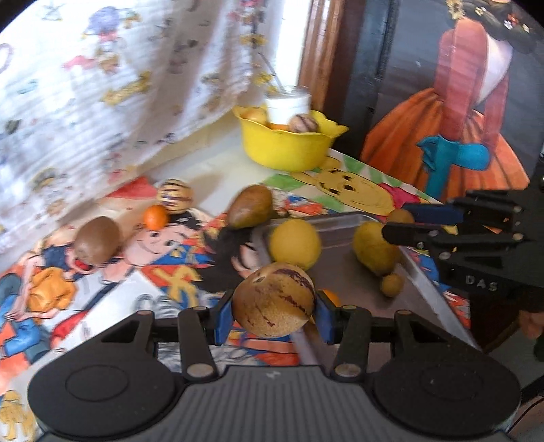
Of the round brown fruit at <274, 301> and the metal tray, nearest the camera position is the round brown fruit.
The span of the round brown fruit at <274, 301> from edge to edge is 4.7 cm.
The lemon at <295, 241> has a depth from the camera of 26.3 cm.
The distance from the camera to the oval brown fruit at <97, 241> is 22.5 cm.
The metal tray at <339, 272> and the oval brown fruit at <97, 241> are 28.1 cm apart.
